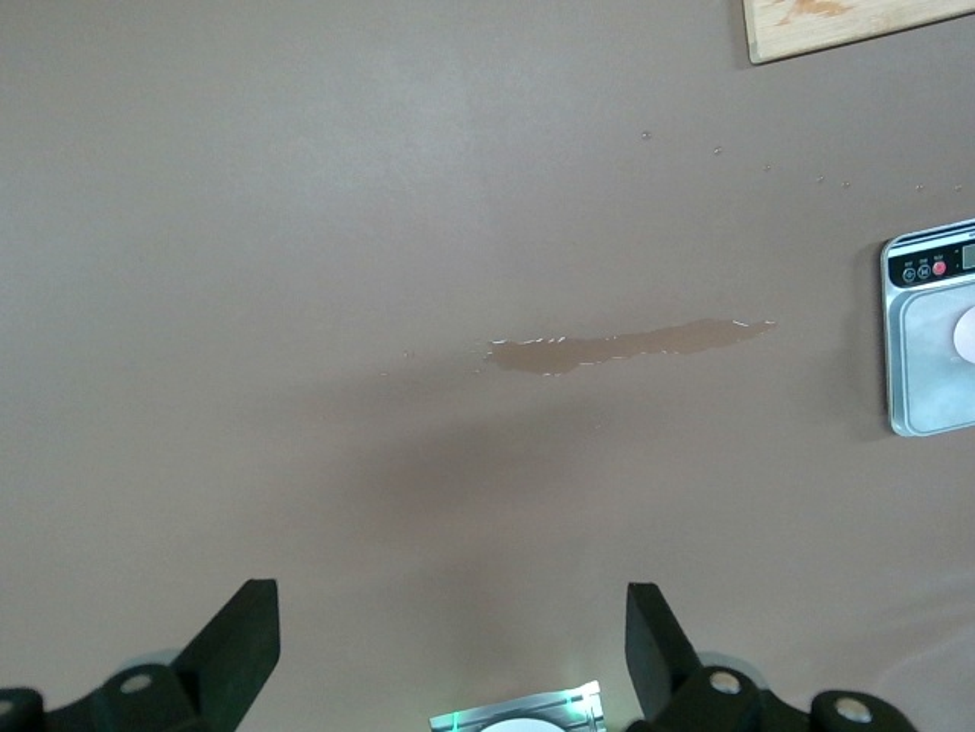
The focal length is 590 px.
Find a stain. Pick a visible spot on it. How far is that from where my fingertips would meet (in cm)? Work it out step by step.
Where the fingertips would meet: pixel (455, 596), depth ≈ 16.4 cm
Stain: pixel (550, 357), depth ≈ 57.2 cm
Forward = object depth - fingertip depth = 57.2 - 16.4 = 40.8 cm
Right of the fingertips ≈ 6.7 cm
Down from the fingertips ≈ -7.7 cm
Total distance = √(forward² + right² + down²) = √(40.8² + 6.7² + (-7.7)²) = 42.1 cm
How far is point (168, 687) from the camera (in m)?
0.104
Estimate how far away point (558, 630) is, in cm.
64.6
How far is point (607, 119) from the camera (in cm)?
52.3
